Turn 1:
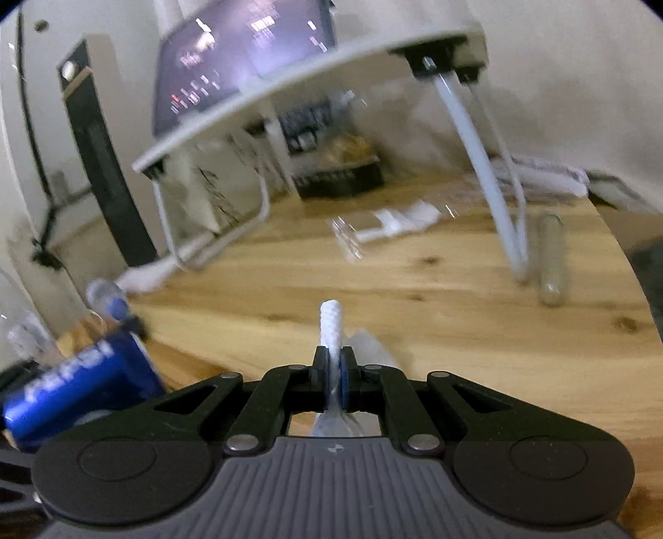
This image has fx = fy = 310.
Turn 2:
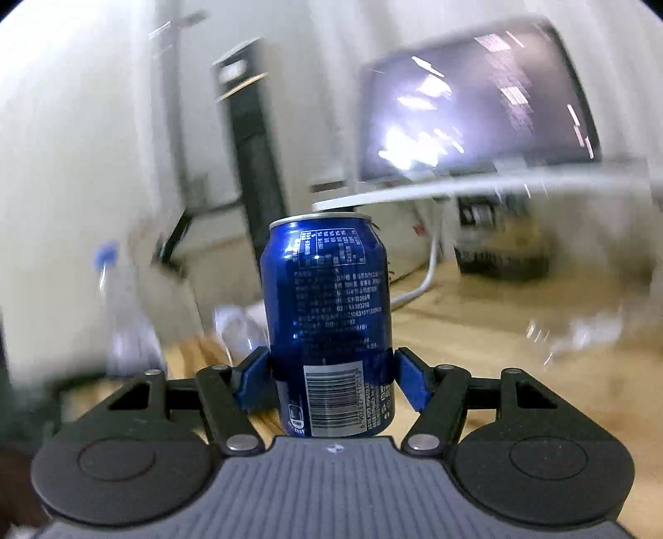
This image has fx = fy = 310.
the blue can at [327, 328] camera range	10.5cm
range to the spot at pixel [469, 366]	33.1cm
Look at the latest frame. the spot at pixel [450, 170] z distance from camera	24.9cm
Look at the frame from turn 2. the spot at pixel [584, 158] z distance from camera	16.7cm
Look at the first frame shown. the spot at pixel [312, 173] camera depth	63.8cm
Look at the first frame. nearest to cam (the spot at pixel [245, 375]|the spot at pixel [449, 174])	the spot at pixel [245, 375]
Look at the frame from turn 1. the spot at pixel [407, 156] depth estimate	58.6cm
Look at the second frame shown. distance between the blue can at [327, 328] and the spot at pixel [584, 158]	23.8cm
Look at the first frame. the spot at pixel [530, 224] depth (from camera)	30.4cm
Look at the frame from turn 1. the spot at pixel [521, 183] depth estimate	37.6cm
